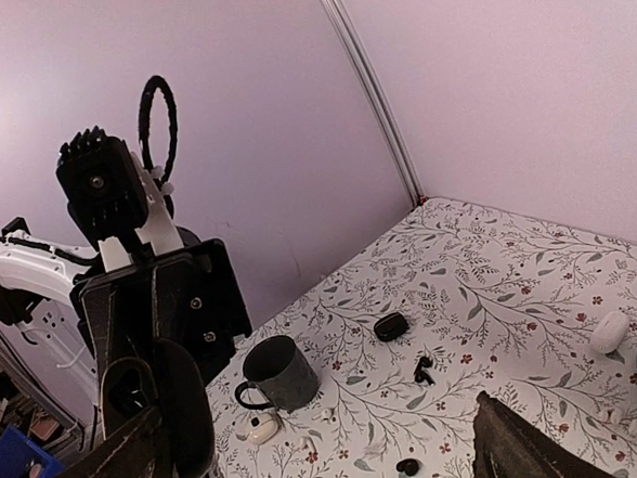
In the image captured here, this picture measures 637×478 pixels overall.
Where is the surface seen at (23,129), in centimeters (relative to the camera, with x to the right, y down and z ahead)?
(-55.3, -20.5, 51.8)

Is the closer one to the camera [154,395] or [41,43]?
[154,395]

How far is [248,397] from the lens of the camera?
59.2 centimetres

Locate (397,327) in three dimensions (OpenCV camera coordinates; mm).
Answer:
(123, 139, 560)

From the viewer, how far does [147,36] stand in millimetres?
585

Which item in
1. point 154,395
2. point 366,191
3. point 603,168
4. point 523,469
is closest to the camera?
point 523,469

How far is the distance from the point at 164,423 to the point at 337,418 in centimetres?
44.2

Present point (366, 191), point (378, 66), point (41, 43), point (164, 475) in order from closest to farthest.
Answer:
point (164, 475)
point (41, 43)
point (378, 66)
point (366, 191)

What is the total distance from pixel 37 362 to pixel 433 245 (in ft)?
2.922

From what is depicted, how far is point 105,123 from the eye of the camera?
1.944 ft

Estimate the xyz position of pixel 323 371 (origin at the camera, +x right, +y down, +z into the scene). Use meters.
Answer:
(0.008, 0.213, 0.572)

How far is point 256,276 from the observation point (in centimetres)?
80.4

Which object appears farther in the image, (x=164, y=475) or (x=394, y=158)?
(x=394, y=158)

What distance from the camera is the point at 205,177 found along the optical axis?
705mm

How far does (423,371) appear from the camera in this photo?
47.8cm

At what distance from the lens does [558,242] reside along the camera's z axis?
0.548m

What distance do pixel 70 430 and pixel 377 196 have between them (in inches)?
37.64

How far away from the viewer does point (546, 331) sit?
0.431 metres

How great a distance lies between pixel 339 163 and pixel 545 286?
1.692ft

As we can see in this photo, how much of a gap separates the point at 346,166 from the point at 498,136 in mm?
358

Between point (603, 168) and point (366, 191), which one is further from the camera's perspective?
point (366, 191)

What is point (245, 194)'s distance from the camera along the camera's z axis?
751mm

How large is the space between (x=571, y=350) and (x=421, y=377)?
208 mm
